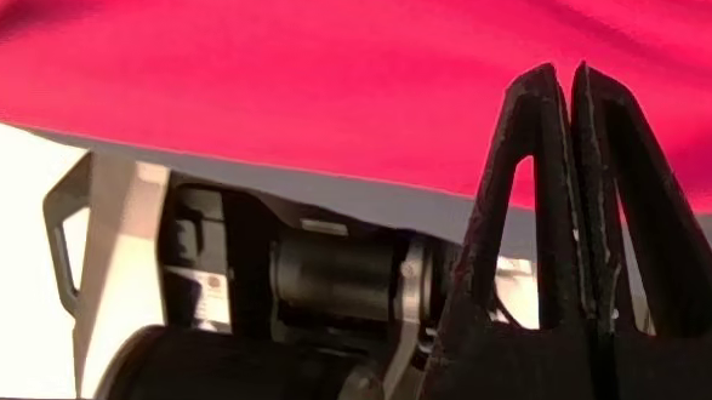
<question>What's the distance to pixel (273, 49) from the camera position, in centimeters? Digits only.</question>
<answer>26.4</answer>
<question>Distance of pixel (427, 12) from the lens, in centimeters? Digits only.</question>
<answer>23.1</answer>
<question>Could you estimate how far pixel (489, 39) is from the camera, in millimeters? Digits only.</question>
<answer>229</answer>
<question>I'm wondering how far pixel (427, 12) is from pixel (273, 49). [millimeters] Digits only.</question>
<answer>59</answer>
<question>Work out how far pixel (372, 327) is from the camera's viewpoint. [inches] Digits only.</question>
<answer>33.2</answer>
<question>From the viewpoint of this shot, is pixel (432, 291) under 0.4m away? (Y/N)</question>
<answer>N</answer>
